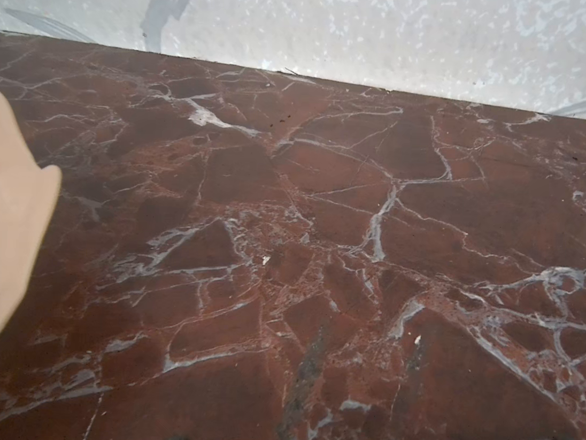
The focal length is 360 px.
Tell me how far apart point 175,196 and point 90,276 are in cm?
7.2

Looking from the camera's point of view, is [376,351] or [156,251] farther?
[156,251]

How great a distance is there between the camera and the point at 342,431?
160 millimetres

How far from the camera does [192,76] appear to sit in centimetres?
39.7

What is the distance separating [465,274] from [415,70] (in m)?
0.273

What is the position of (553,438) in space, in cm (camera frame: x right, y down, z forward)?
(12.5, 9.8, 14.7)

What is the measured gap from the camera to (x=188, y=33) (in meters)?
0.454

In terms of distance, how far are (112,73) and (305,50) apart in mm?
193

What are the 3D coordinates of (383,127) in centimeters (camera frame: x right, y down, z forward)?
(8.6, -8.1, 33.4)

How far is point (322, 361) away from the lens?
184 millimetres

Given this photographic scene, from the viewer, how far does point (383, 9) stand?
1.246ft

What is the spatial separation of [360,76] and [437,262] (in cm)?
27.3

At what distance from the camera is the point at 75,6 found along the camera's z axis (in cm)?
47.1

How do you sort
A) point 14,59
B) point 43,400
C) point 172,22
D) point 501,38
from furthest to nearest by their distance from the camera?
point 172,22 → point 14,59 → point 501,38 → point 43,400

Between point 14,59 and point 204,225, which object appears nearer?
point 204,225

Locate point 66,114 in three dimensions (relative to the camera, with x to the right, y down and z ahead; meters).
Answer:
(-0.180, -0.079, 0.348)

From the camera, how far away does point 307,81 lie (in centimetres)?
39.3

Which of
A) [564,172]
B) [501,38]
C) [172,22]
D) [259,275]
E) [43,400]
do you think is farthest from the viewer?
[172,22]

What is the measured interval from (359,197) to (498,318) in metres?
0.126

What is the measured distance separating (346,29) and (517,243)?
0.286 metres

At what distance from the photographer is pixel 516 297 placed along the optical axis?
7.89 inches

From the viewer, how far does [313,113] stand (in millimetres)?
349
